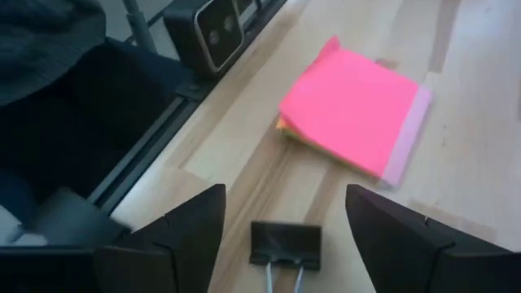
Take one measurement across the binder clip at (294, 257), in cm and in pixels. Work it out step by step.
Real size ≈ 3.2 cm
Edge pixels: (250, 256), (320, 258)
Size in pixels = √((320 - 250)² + (258 - 256)²) = 70 px
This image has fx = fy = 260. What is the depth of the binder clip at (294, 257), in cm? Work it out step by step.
Distance = focal length × real size / size in pixels = 260 × 3.2 / 70 = 11.9 cm
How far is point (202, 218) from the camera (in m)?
0.076
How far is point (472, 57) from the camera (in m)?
0.184
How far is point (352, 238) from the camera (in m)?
0.126
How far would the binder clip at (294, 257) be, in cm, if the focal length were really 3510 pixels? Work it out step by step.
Distance = focal length × real size / size in pixels = 3510 × 3.2 / 70 = 160.5 cm
